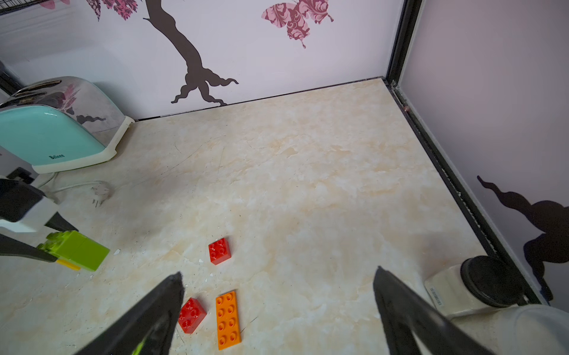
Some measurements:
How far apart sideways are the gripper tips and the small green brick near column 68, row 245, and in what direction? -> 29.3 cm left
Alignment to the small red brick near column 192, row 313, two components please: lateral and vertical. -> 13.2 cm left, 23.3 cm down
If I'm looking through this camera, how far away is the small green brick near column 68, row 245? -> approximately 27.7 cm
Robot, how far forward along the gripper's pointing direction is the small red brick near column 192, row 313 from your fingertips? -> approximately 11.9 cm
